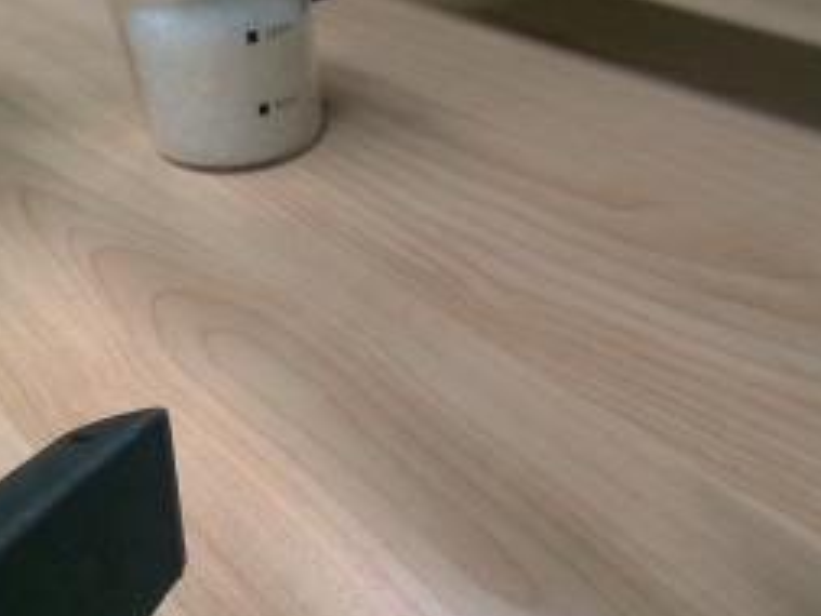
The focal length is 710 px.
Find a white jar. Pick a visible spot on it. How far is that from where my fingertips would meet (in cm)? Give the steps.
Where the fingertips would meet: at (509, 423), depth ≈ 11.2 cm
White jar: at (222, 76), depth ≈ 29.8 cm
Forward = object depth - fingertip depth = 29.8 - 11.2 = 18.6 cm
Right of the fingertips ≈ -10.7 cm
Down from the fingertips ≈ -13.6 cm
Straight-line distance = √(forward² + right² + down²) = √(18.6² + (-10.7)² + (-13.6)²) = 25.4 cm
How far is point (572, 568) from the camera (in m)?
0.184
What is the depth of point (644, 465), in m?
0.207
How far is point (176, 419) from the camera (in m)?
0.217
